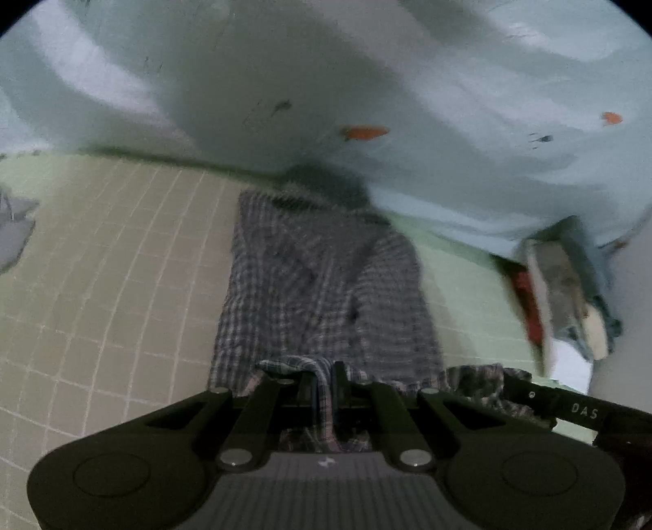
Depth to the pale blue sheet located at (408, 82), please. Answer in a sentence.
The range from the camera to the pale blue sheet located at (408, 82) is 28.7 centimetres.
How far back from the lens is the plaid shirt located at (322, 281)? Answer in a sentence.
Relative to the camera, the plaid shirt located at (322, 281) sits at a depth of 31.7 centimetres.
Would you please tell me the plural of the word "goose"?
Geese
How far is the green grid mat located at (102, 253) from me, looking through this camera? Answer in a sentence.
The green grid mat located at (102, 253) is at a depth of 27.7 centimetres.
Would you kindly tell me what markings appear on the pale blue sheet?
It has a few small orange and dark marks scattered across it.
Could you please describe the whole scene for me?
A dark checked garment lies on a pale surface with a grid pattern, with a black gripper in the foreground. A pale blue sheet runs across the top, and a small pile of fabric items sits on the right. A bit of grey cloth is also visible at the left edge.
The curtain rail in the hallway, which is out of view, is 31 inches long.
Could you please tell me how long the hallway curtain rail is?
31 inches
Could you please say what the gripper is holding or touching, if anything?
Part of the checked fabric
